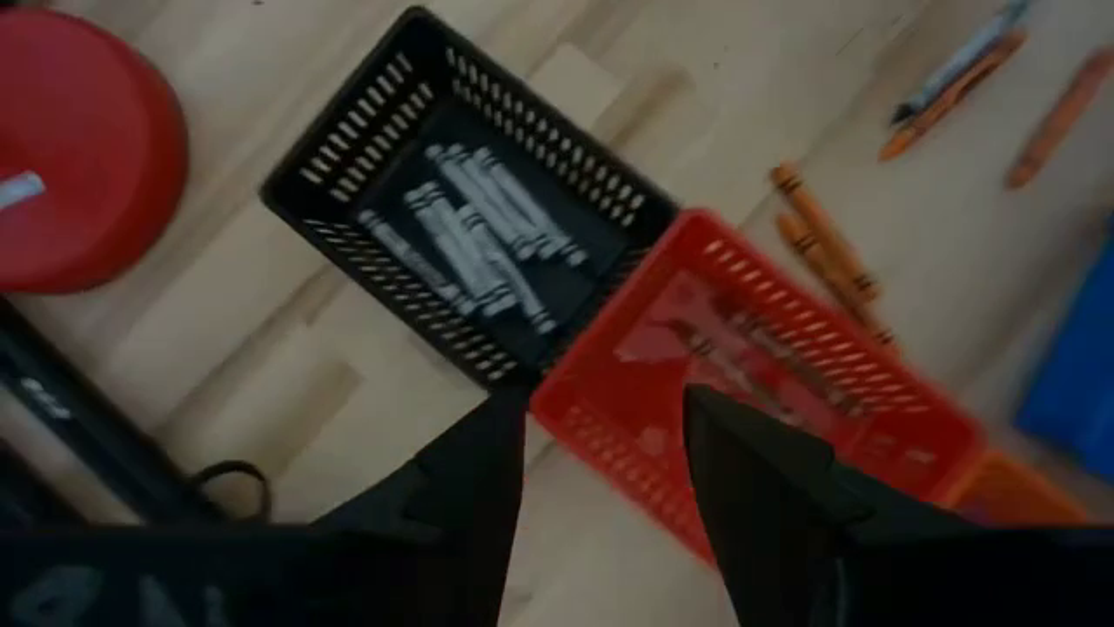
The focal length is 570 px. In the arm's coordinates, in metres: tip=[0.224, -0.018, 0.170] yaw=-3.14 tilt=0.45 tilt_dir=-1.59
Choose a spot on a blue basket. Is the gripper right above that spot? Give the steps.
Blue basket: at (1066, 417)
Spot straight below the gripper: (581, 394)
Error right in the picture ~ 0.206 m
Error up in the picture ~ -0.010 m
Picture right, in the arm's axes = (cos(yaw), sin(yaw)) = (cos(-3.14), sin(-3.14)) = (-1.000, -0.002)
Picture up, in the arm's axes = (-sin(yaw), cos(yaw)) = (0.002, -1.000)
Move = error right * picture right + error up * picture up = 0.206 * (-1.000, -0.002) + (-0.010) * (0.002, -1.000) = (-0.206, 0.010) m
New position = tip + move = (0.224, -0.018) + (-0.206, 0.010) = (0.018, -0.008) m
Distance to move = sqrt((-0.206)**2 + 0.010**2) = 0.206 m
Lined up (within 0.02 m)? 0.206 >= 0.02, so no
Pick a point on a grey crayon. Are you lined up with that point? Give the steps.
Grey crayon: at (408, 255)
Spot straight below the gripper: (581, 394)
Error right in the picture ~ -0.087 m
Error up in the picture ~ 0.070 m
Picture right, in the arm's axes = (cos(yaw), sin(yaw)) = (cos(-3.14), sin(-3.14)) = (-1.000, -0.002)
Picture up, in the arm's axes = (-sin(yaw), cos(yaw)) = (0.002, -1.000)
Move = error right * picture right + error up * picture up = -0.087 * (-1.000, -0.002) + 0.070 * (0.002, -1.000) = (0.087, -0.070) m
New position = tip + move = (0.224, -0.018) + (0.087, -0.070) = (0.311, -0.088) m
Distance to move = sqrt(0.087**2 + (-0.070)**2) = 0.112 m
Lined up (within 0.02 m)? 0.112 >= 0.02, so no
